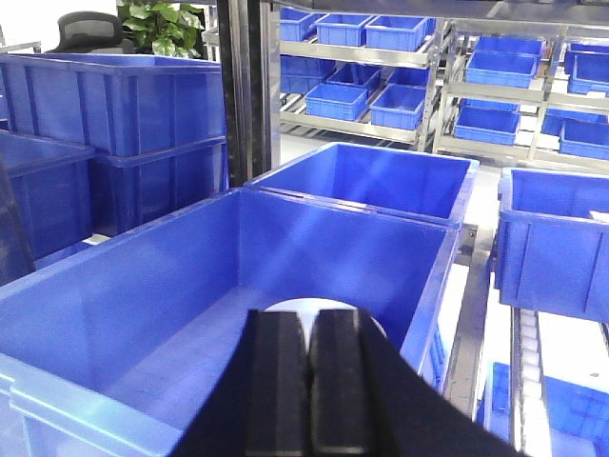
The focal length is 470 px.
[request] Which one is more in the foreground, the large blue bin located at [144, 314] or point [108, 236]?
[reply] the large blue bin located at [144, 314]
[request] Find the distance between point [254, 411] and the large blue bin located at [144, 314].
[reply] roughly 53.3 centimeters
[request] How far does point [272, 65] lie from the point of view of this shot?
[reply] roughly 92.2 centimeters
